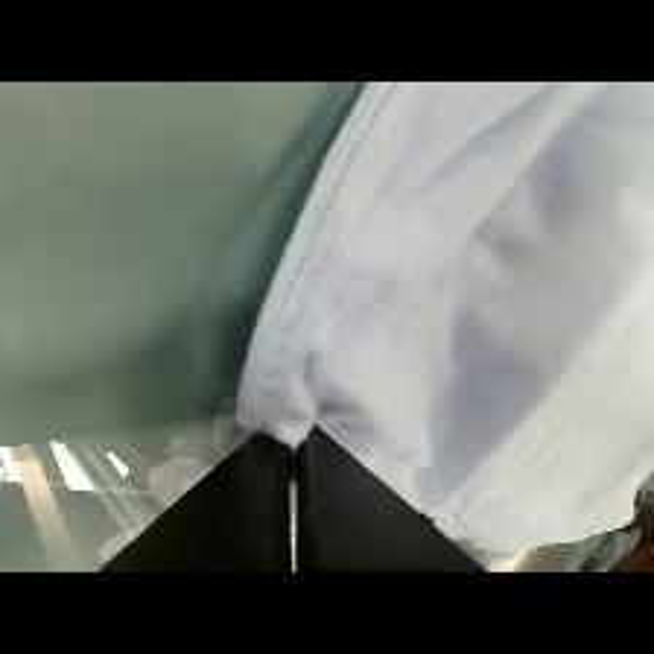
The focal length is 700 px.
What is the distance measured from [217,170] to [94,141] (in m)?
0.022

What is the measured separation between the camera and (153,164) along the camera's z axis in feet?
0.364

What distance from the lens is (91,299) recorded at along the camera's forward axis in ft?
0.386

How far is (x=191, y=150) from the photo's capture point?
4.47 inches

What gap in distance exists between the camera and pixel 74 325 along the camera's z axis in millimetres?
118

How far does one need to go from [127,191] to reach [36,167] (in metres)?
0.015

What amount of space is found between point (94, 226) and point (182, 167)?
0.017m

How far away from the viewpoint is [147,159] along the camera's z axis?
0.110 metres

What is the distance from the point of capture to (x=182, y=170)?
0.115 metres

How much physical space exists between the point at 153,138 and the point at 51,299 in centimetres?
3.0

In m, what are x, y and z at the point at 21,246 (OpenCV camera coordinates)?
(-0.042, -0.014, 0.105)

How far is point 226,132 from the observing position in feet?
0.379

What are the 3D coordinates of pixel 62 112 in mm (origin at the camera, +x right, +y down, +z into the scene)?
(-34, -32, 98)

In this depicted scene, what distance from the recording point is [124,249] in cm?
11.6

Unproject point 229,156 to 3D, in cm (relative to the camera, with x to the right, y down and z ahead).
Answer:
(-1.3, -3.1, 11.8)

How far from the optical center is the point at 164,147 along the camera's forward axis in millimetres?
111
